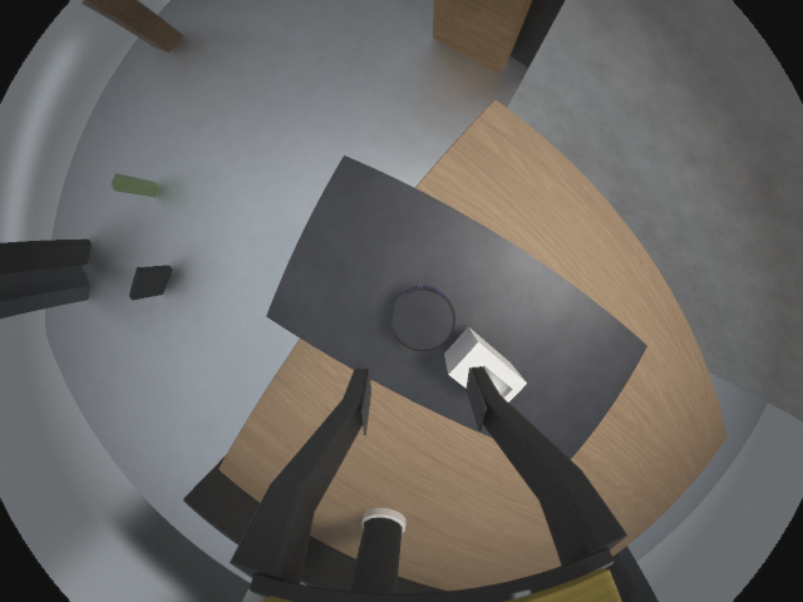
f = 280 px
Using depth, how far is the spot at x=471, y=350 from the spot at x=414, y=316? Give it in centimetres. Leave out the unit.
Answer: 8.5
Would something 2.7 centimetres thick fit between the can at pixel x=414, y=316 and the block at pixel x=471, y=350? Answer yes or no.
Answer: no
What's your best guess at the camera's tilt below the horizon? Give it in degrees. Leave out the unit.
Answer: 81
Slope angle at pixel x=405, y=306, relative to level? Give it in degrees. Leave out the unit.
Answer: 1
